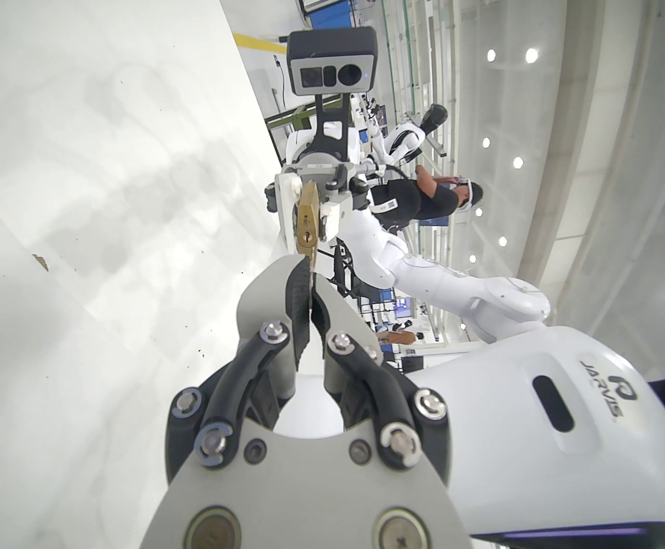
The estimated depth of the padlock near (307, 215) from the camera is 6 in.
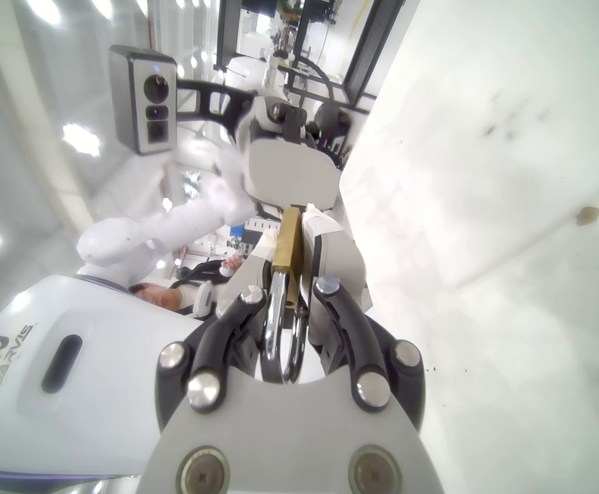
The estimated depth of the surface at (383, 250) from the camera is 14 in.
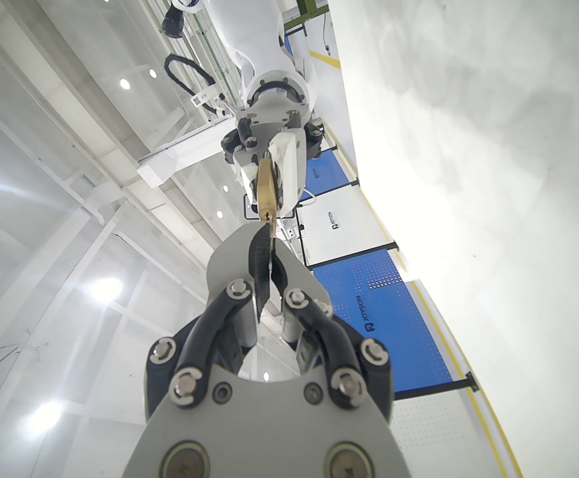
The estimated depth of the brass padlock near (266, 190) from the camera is 6 in.
